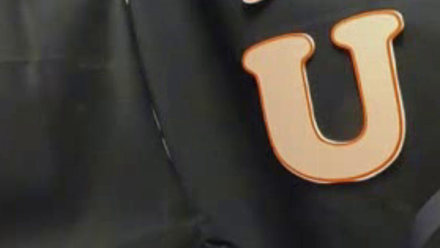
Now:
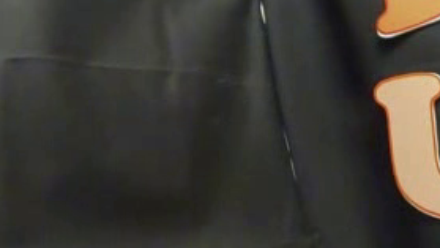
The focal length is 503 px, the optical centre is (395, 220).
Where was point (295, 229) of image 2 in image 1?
[176, 213]
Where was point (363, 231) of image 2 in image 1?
[246, 206]
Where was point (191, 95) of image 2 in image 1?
[53, 83]
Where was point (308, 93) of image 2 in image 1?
[174, 70]
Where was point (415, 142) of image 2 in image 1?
[289, 107]
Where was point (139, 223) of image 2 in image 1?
[11, 223]
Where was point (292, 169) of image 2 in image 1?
[166, 151]
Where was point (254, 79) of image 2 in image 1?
[119, 61]
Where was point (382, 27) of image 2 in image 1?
out of view
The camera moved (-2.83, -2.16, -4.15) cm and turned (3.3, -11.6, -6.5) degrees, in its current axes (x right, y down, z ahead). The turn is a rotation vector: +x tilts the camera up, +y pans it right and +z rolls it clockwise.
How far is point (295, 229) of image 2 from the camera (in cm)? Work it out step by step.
In image 1: (176, 213)
Lens distortion: too large to triangulate
Depth ≈ 112.2 cm
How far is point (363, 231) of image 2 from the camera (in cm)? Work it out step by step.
In image 1: (246, 206)
Lens distortion: too large to triangulate
Depth ≈ 111.7 cm
